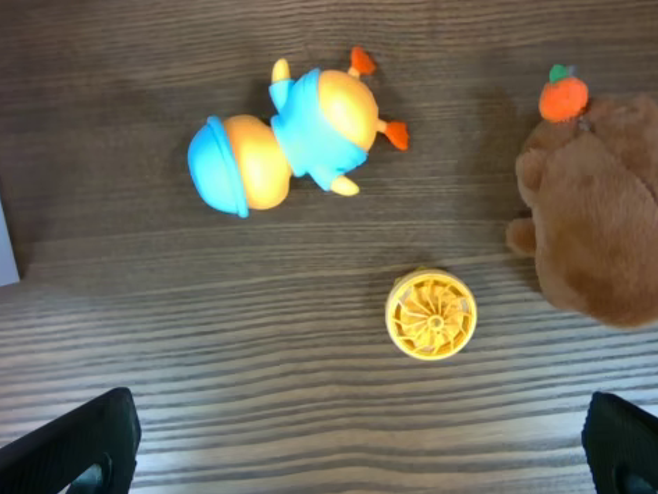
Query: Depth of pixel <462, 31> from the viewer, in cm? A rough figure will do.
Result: 25 cm
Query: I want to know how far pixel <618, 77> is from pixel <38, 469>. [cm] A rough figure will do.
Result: 31 cm
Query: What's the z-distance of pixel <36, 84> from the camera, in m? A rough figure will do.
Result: 0.28 m
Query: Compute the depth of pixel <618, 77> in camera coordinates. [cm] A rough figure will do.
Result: 25 cm
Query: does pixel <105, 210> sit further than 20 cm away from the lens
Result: Yes
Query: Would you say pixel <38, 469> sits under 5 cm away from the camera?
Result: No
